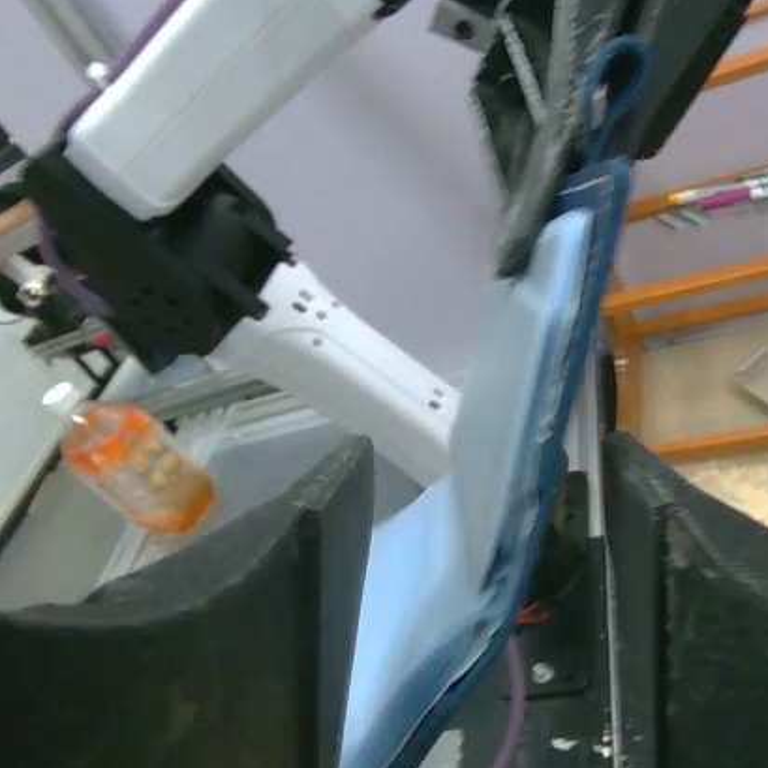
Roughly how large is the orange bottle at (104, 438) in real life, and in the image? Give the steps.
Actual size: about 21.1 cm
Edges: (49, 393), (201, 518)
Size in pixels = sqrt((201 - 49)^2 + (518 - 393)^2) = 197 px
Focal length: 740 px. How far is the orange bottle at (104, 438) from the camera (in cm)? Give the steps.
Depth = focal length * actual size / size in pixels = 740 * 21.1 / 197 = 79.3 cm
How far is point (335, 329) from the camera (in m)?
0.45
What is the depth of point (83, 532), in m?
2.44
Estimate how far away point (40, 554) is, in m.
2.47
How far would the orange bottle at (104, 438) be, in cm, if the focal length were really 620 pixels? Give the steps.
Depth = focal length * actual size / size in pixels = 620 * 21.1 / 197 = 66.4 cm
